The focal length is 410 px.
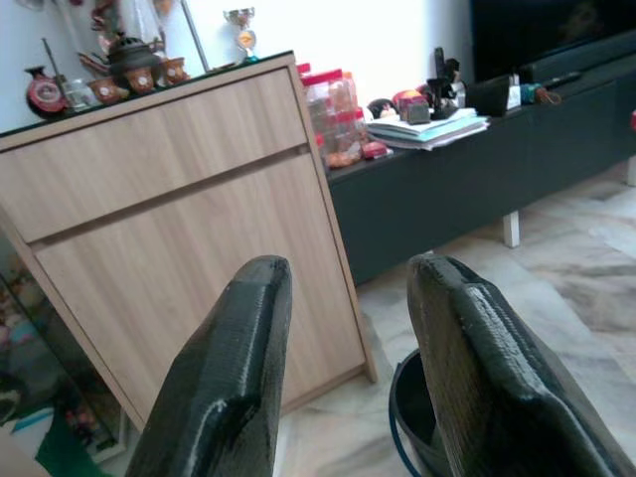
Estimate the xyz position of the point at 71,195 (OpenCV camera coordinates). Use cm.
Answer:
(-45.3, -8.6, 73.8)

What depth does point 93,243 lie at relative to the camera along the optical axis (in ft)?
2.566

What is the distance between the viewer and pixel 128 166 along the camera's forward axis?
758mm

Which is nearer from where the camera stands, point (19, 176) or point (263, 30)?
point (19, 176)

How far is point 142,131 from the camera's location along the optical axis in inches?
29.42

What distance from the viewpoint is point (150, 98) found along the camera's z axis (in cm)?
73.7

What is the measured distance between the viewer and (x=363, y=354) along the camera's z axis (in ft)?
3.702

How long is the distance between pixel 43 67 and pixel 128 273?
0.627 metres

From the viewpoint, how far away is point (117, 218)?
0.785 metres

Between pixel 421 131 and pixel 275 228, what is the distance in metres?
0.510

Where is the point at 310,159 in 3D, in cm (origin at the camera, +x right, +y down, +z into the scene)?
(-1.8, -17.9, 88.2)

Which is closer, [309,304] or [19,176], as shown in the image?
[19,176]

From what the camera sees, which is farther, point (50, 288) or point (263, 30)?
point (263, 30)

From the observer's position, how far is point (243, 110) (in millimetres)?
801

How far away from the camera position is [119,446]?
1149 mm

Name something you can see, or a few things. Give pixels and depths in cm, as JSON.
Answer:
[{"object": "cabinet", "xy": [190, 229], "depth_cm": 84.0}]

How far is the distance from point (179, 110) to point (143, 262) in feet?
1.027

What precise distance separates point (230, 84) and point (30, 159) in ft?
1.220
